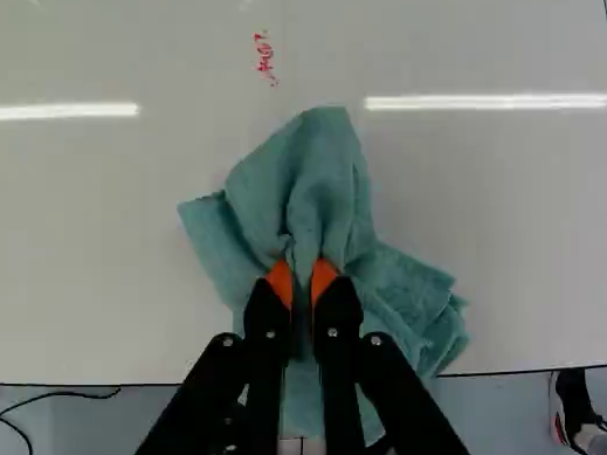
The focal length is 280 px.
am i right that the point at <26, 328> is further from camera than the point at <99, 447>

nope

What's the z-distance of the point at <84, 76> from the camera (inches)?

8.1 inches

Could you check if the white table at <499, 211> is closer to the camera than 5 inches?

nope

How far off is the point at <409, 22> from whoever took this picture (inches)?

8.4 inches

The point at <485, 84> is how far from the camera (inches)?

8.4 inches

Guess how far the point at <226, 156> is from the lens. I need it in inches.

8.3 inches

